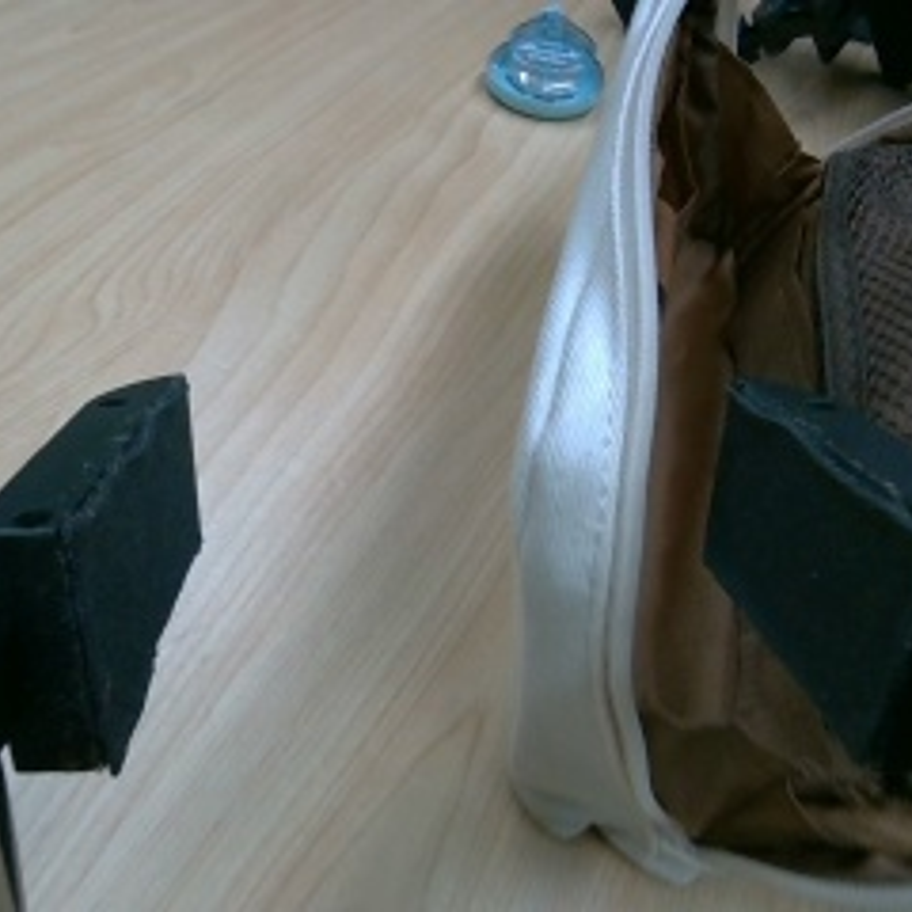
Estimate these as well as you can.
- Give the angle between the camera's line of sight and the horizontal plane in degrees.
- ~50°.
